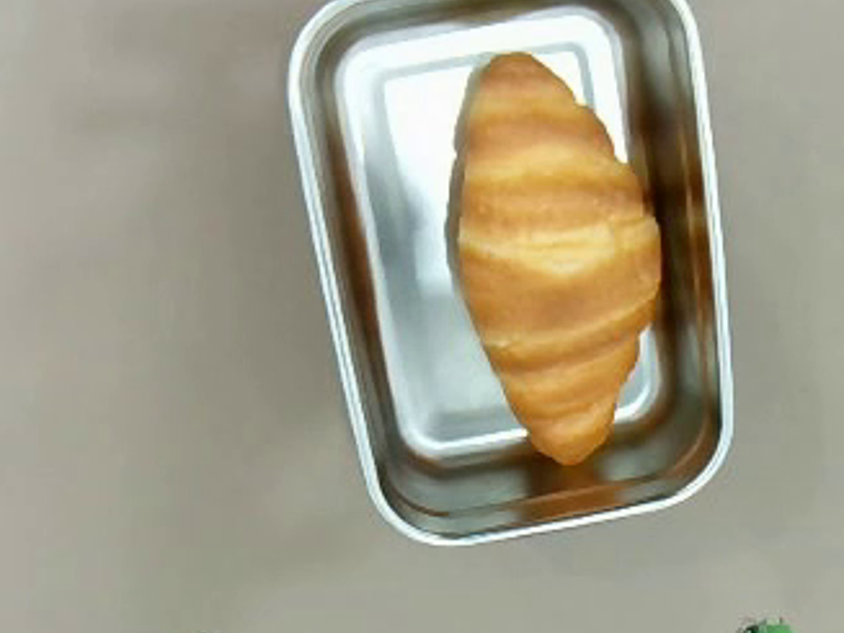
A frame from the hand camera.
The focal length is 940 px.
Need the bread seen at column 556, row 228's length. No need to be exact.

0.14 metres.

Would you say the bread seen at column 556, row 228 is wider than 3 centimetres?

Yes.

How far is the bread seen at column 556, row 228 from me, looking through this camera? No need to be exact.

0.29 metres.

